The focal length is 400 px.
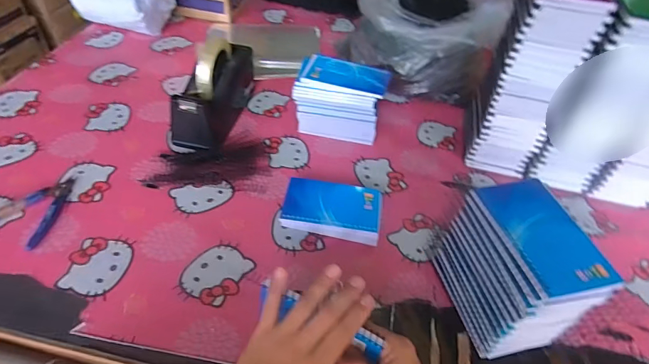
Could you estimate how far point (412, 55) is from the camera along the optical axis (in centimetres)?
71.8

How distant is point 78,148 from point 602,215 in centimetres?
84.3

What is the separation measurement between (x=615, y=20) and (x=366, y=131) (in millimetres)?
362

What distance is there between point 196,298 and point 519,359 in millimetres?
380

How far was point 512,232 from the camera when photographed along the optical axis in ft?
1.263

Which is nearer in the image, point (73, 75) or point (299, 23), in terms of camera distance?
point (73, 75)

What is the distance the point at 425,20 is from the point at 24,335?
2.337ft

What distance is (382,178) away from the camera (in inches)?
25.41

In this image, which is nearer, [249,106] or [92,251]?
[92,251]

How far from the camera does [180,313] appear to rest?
457 mm

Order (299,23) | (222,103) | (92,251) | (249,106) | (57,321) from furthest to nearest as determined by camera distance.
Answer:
(299,23) → (249,106) → (222,103) → (92,251) → (57,321)

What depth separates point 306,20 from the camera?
41.63 inches

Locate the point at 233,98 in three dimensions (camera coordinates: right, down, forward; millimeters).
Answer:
(-160, -146, 696)

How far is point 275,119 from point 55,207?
0.370m

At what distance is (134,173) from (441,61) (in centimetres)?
56.7

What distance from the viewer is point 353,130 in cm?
68.9

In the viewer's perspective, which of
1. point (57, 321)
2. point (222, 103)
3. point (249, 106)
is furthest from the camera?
point (249, 106)

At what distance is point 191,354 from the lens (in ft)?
1.403

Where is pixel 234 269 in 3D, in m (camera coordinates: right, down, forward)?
(-0.114, 0.111, 0.503)

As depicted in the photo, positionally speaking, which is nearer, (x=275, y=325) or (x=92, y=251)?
(x=275, y=325)

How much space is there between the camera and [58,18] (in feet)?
7.258

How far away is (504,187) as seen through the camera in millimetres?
433

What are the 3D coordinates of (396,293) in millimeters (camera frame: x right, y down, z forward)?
(90, 139, 493)
